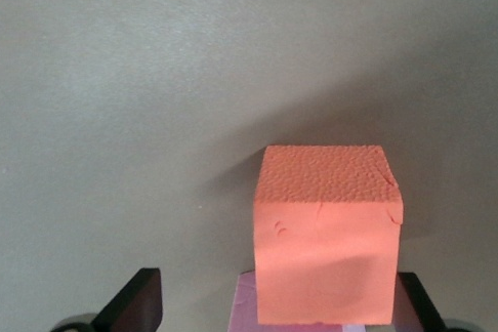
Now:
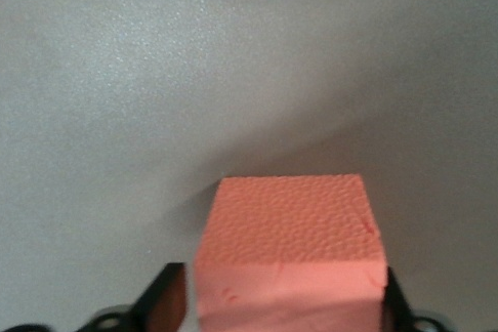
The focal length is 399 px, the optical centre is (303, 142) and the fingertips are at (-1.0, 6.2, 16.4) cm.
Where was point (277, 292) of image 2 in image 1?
[317, 225]
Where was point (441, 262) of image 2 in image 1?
[445, 226]
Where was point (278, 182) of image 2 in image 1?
[313, 150]
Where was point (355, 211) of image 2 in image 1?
[378, 170]
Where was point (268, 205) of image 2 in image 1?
[307, 165]
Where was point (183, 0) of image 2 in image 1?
out of view
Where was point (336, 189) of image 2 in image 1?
[362, 155]
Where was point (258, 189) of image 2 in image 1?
[298, 154]
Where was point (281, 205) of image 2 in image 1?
[317, 165]
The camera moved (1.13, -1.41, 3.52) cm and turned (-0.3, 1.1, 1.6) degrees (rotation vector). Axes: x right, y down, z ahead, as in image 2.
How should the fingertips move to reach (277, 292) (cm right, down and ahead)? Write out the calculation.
Same point in image 1: (317, 225)
Lens distortion: small
Without the rotation = (317, 225) rotated by (0.3, -1.1, -1.6) degrees = (312, 222)
Parallax in y = 222 − 292 = -70 px
Pixels from centre = 222 − 142 = 80 px
Depth = (focal length × move down − pixels from centre × move ahead) ÷ parallax = (399 × (-1.41) − 80 × 3.52) ÷ (-70) = (-562.59 − 281.6) ÷ (-70) = -844.19 ÷ (-70) = 12.1 cm
Right of the camera = (x − centre x) × depth ÷ focal length = (277 − 303) × 12.1 ÷ 399 = -0.8 cm
Down from the camera = (y − centre y) × depth ÷ focal length = (292 − 142) × 12.1 ÷ 399 = 4.5 cm
Offset = (right, down, depth) − fingertips = (-0.8, 4.5, 12.1) − (-1.0, 6.2, 16.4) = (0.2, -1.7, -4.3) cm
Is that point where the fingertips would close? no
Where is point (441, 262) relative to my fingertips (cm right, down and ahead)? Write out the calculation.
Same point in image 1: (445, 226)
Lens distortion: small
Without the rotation = (445, 226) rotated by (0.3, -1.1, -1.6) degrees = (439, 219)
Parallax in y = 219 − 262 = -43 px
Pixels from centre = 219 − 142 = 77 px
Depth = (focal length × move down − pixels from centre × move ahead) ÷ parallax = (399 × (-1.41) − 77 × 3.52) ÷ (-43) = (-562.59 − 271.04) ÷ (-43) = -833.63 ÷ (-43) = 19.4 cm
Right of the camera = (x − centre x) × depth ÷ focal length = (441 − 303) × 19.4 ÷ 399 = 6.7 cm
Down from the camera = (y − centre y) × depth ÷ focal length = (262 − 142) × 19.4 ÷ 399 = 5.8 cm
Offset = (right, down, depth) − fingertips = (6.7, 5.8, 19.4) − (-1.0, 6.2, 16.4) = (7.7, -0.4, 3.0) cm
Is that point where the fingertips would close? no
